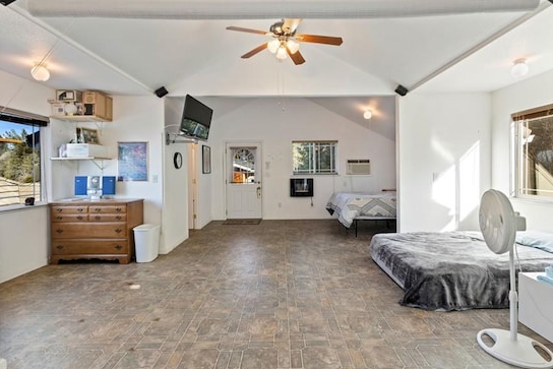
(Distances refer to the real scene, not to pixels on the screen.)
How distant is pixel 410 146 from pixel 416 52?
1542 millimetres

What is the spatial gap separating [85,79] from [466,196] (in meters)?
5.45

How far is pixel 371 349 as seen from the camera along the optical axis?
6.82 ft

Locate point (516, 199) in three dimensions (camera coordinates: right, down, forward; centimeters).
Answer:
(327, 20, 419)

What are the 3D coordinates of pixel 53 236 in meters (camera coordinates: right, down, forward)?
(-2.87, 0.66, 4.08)

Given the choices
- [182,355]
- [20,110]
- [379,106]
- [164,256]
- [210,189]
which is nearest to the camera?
[182,355]

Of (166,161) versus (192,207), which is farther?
(192,207)

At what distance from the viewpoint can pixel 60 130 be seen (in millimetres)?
4290

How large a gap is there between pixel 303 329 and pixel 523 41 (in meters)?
3.15

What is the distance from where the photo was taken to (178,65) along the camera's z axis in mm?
4142

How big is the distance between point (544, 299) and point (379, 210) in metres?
3.21

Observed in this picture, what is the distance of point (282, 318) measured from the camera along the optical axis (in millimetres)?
2529

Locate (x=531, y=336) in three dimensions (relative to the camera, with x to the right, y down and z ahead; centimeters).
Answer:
(182, 109, 223)

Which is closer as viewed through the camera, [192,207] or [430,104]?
[430,104]

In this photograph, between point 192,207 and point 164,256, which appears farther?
point 192,207

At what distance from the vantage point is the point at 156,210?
4.59m

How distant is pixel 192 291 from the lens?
315 centimetres

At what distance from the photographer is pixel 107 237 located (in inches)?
161

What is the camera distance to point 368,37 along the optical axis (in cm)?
367

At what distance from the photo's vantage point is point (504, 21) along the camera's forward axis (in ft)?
8.37

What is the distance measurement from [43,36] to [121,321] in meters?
2.47

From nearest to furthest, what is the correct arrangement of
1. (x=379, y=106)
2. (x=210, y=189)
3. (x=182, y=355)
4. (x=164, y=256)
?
(x=182, y=355) < (x=164, y=256) < (x=379, y=106) < (x=210, y=189)

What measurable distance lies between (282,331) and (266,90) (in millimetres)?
3374
